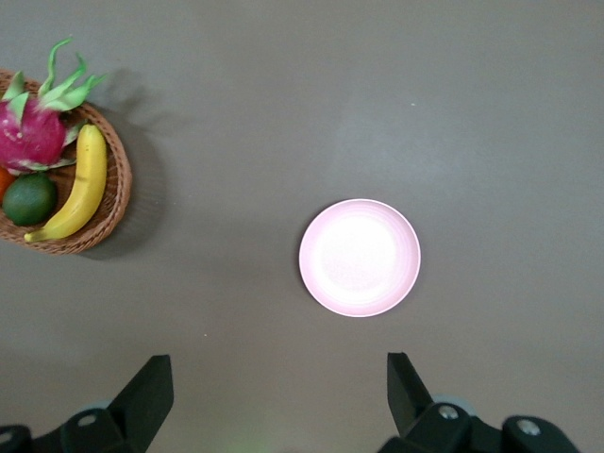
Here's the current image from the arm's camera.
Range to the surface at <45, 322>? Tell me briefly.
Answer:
About 25.8 in from the camera.
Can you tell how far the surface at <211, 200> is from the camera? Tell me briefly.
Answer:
Around 24.2 in.
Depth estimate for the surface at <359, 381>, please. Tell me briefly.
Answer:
Looks like 25.5 in.
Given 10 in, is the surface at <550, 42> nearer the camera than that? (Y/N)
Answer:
N
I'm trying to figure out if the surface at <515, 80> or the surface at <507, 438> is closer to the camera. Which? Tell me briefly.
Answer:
The surface at <507, 438>.
